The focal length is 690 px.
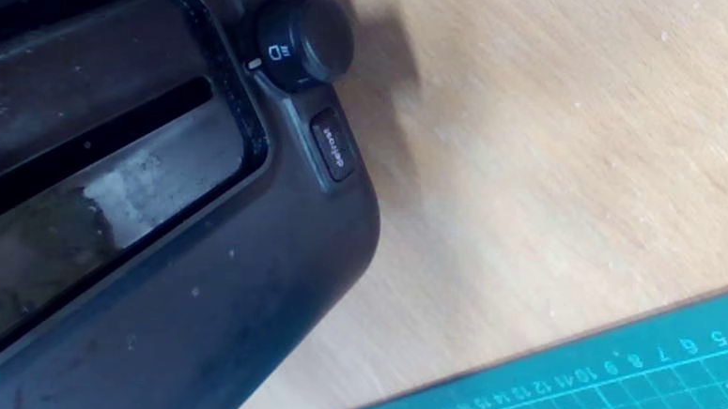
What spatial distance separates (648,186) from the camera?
0.285m

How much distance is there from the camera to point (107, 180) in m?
0.217

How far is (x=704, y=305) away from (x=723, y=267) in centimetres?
2.0

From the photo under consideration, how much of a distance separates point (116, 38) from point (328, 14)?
8.3cm

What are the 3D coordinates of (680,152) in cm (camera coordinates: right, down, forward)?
(12.6, -2.1, 27.2)

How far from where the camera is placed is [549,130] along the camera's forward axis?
11.75 inches

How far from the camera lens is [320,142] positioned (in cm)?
29.3

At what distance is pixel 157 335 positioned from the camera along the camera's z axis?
226 millimetres

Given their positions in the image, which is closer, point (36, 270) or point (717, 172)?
point (36, 270)

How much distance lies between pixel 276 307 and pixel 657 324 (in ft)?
0.558

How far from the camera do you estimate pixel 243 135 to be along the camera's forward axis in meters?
0.262

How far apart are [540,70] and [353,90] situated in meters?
0.097

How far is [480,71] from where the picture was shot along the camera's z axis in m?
0.303

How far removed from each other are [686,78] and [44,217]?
22.2 centimetres

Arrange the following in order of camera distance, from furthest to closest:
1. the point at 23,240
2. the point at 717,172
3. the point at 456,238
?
the point at 456,238 > the point at 717,172 > the point at 23,240

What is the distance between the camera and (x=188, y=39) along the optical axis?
0.248m

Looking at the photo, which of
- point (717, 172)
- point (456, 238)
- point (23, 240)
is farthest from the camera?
point (456, 238)

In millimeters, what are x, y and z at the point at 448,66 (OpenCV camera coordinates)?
(37, -62, 311)

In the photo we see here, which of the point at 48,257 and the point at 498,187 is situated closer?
the point at 48,257

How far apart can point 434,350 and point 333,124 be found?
0.536ft

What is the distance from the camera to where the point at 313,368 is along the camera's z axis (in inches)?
18.50

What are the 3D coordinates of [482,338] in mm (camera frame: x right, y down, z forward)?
(63, 72, 376)

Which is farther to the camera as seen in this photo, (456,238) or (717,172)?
(456,238)
